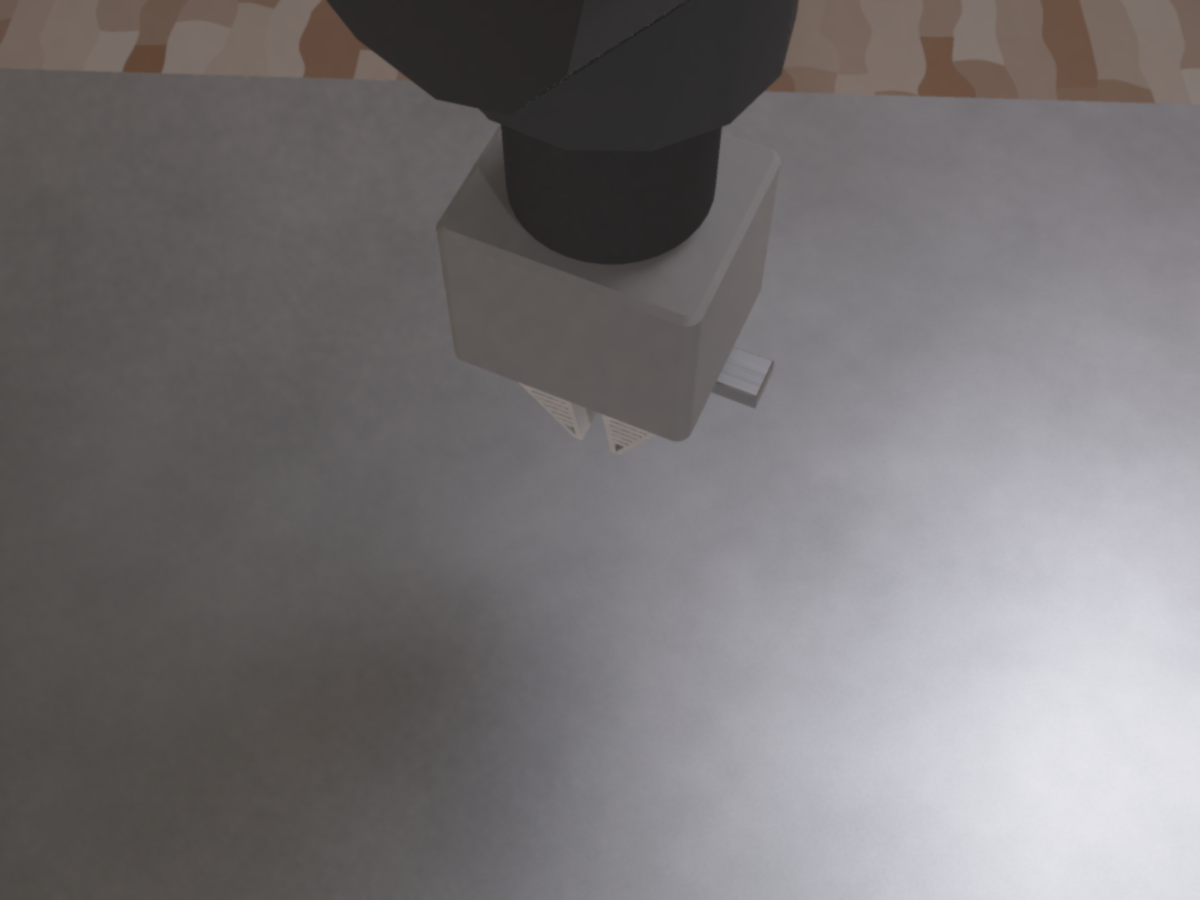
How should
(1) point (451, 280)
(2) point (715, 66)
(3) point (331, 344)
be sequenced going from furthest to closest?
(3) point (331, 344)
(1) point (451, 280)
(2) point (715, 66)

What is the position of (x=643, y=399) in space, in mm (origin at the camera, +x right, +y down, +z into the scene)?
(11, -13, 374)

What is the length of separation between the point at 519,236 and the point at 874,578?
21.8cm

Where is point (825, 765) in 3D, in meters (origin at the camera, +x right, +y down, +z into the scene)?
(0.071, 0.099, 0.474)

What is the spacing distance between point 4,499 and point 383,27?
1.082 feet

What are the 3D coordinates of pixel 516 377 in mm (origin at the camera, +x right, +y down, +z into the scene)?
(-22, -19, 392)

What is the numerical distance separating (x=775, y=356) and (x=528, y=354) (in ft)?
0.681

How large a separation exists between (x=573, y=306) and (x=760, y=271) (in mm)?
66

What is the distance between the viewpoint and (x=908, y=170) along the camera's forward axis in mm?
628

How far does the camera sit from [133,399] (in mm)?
555

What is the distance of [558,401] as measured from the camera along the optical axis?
1.388ft

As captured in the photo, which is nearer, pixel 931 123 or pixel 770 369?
pixel 770 369

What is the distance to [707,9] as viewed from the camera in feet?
0.872

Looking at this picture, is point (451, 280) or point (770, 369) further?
point (770, 369)

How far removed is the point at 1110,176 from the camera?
627 mm

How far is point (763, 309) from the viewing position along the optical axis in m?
0.583

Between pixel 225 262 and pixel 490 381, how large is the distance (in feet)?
0.400

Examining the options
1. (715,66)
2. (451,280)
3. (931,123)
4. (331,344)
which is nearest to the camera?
(715,66)

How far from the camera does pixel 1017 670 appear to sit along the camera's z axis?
1.619ft

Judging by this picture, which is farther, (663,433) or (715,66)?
(663,433)

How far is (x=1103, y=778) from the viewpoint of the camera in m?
0.472

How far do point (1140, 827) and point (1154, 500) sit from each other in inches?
4.89

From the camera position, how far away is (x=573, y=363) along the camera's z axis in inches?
14.74
